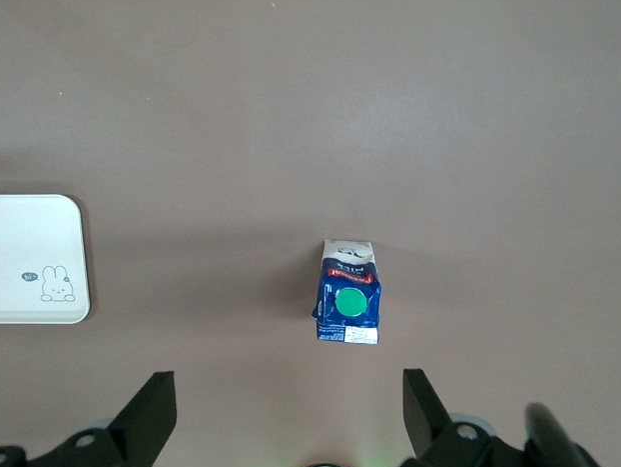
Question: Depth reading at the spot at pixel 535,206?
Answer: Close to 23.6 inches.

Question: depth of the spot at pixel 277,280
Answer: Estimated at 25.2 inches.

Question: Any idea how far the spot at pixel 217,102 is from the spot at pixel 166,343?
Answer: Best guess: 16.2 inches.

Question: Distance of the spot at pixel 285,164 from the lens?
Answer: 23.9 inches.

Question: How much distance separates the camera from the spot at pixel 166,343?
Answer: That's 26.3 inches.

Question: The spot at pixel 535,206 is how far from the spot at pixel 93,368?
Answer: Close to 31.4 inches.

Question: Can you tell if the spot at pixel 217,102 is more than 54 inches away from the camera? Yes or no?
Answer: no

